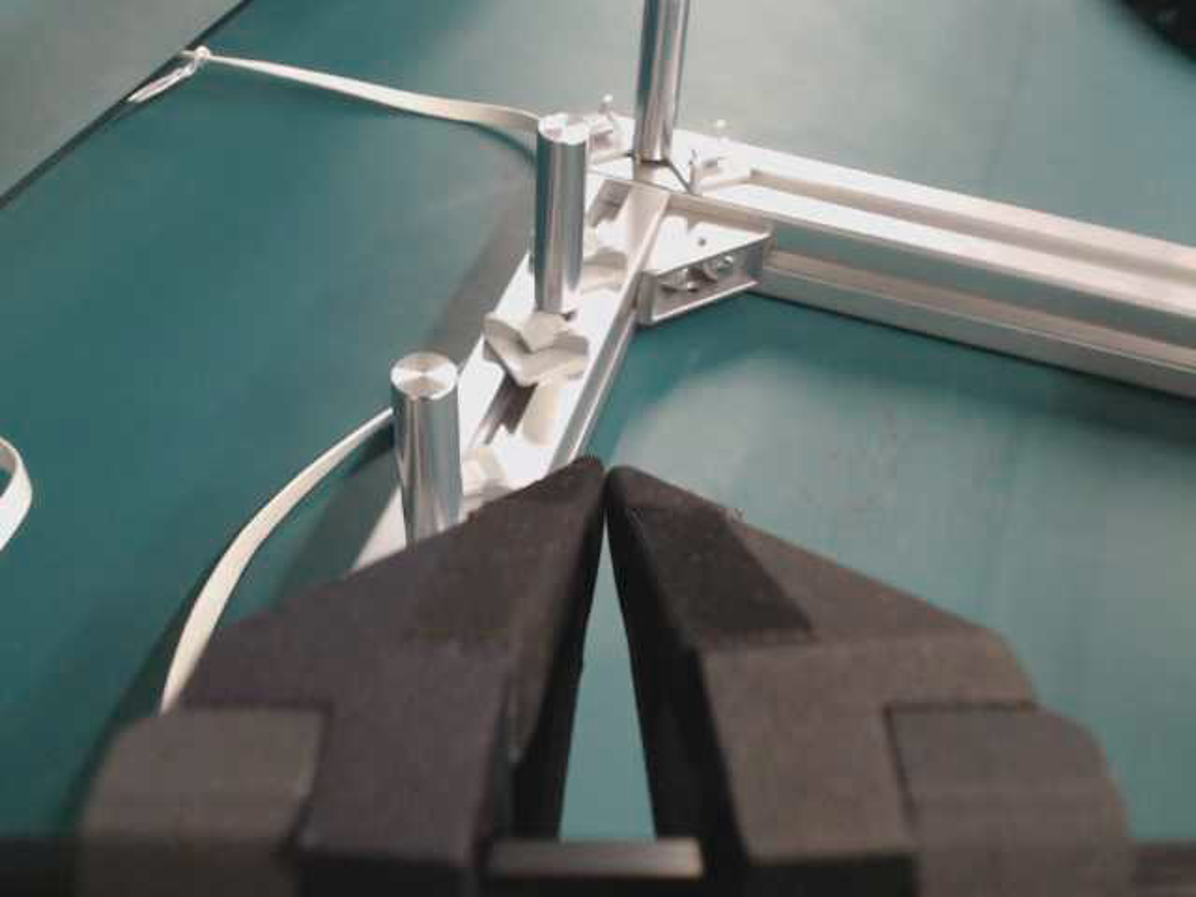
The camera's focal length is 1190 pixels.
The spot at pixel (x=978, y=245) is 33 millimetres above the table.
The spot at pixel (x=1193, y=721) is 0 millimetres above the table.
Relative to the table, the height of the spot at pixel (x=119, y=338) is 0 millimetres.
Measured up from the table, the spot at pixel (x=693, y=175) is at 37 millimetres.
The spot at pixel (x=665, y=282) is 18 millimetres above the table.
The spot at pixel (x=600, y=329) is 29 millimetres above the table.
